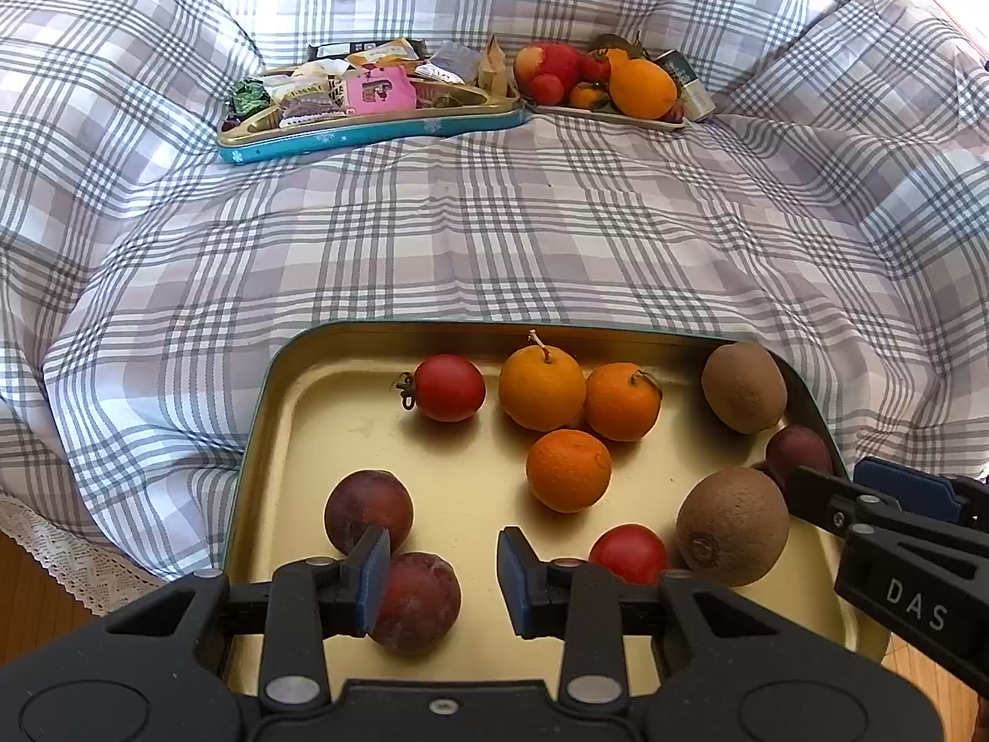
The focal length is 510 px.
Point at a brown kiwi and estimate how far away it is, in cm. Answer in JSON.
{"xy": [732, 522], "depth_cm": 19.8}
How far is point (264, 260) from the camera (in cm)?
33.1
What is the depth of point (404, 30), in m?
0.51
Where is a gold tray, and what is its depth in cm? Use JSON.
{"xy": [332, 416], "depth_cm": 27.4}
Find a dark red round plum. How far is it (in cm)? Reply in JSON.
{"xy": [366, 500], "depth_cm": 21.6}
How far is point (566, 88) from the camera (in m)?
0.45
